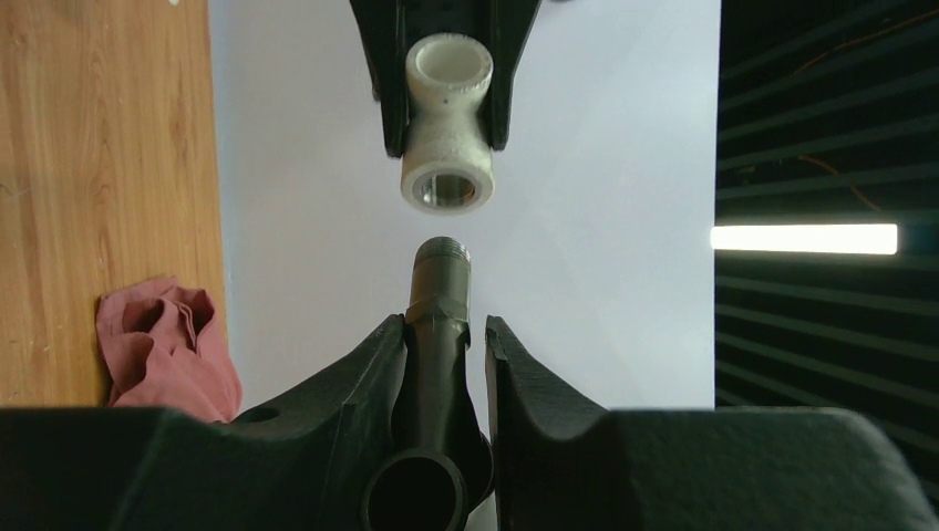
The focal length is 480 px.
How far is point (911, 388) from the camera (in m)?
1.903
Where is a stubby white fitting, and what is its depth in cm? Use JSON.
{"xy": [447, 183], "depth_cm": 20.0}
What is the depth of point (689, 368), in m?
0.971
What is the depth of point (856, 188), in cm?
200.3
